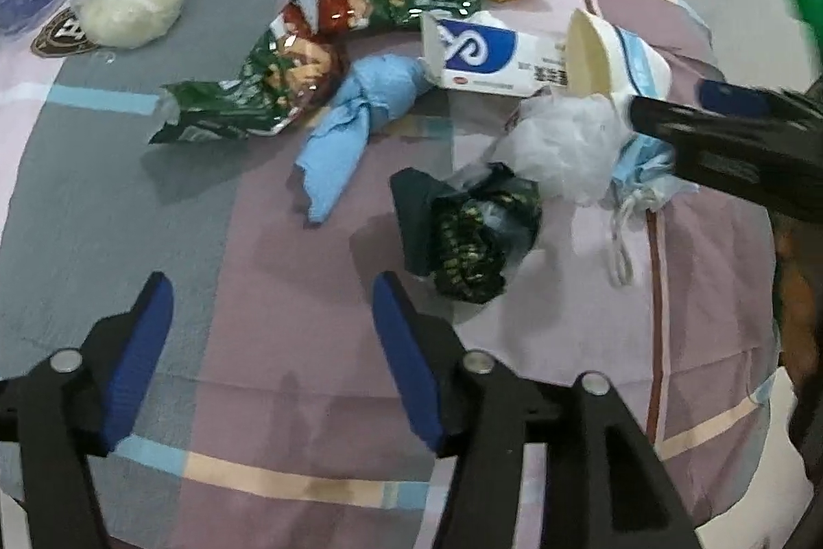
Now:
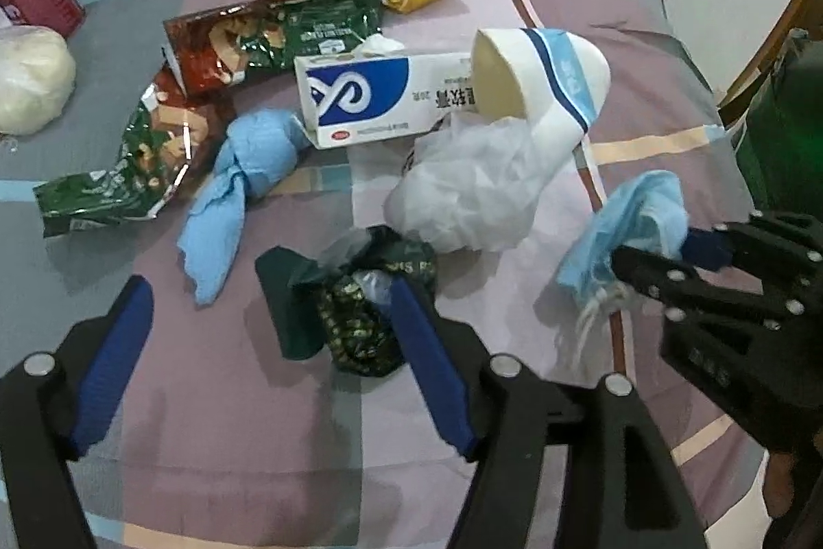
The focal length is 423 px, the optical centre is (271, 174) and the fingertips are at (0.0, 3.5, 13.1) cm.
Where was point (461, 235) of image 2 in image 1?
[558, 184]
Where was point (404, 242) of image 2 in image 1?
[518, 179]
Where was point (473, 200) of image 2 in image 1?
[572, 154]
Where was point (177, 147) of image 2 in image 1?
[302, 75]
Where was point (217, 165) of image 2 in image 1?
[337, 98]
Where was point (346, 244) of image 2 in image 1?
[463, 177]
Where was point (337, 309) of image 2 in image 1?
[459, 230]
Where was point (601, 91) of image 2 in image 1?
[663, 89]
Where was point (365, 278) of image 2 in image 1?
[484, 206]
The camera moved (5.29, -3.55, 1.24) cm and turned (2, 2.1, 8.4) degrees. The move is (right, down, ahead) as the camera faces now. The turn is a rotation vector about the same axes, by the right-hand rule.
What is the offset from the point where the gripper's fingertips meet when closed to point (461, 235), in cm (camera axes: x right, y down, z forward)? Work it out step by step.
Same point in image 1: (558, 184)
Lens distortion: too large to triangulate
Depth: about 16.3 cm
Right of the camera: about 7.9 cm
Down from the camera: about 2.5 cm
Offset = (right, down, depth) - fingertips = (7.9, 2.5, 16.3) - (0.0, 3.5, 13.1) = (7.9, -1.0, 3.2) cm
Between the fingers? no
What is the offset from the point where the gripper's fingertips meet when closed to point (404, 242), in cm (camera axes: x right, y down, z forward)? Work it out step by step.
Same point in image 1: (518, 179)
Lens distortion: too large to triangulate
Depth: about 16.3 cm
Right of the camera: about 5.4 cm
Down from the camera: about 2.7 cm
Offset = (right, down, depth) - fingertips = (5.4, 2.7, 16.3) - (0.0, 3.5, 13.1) = (5.4, -0.8, 3.2) cm
Between the fingers? no
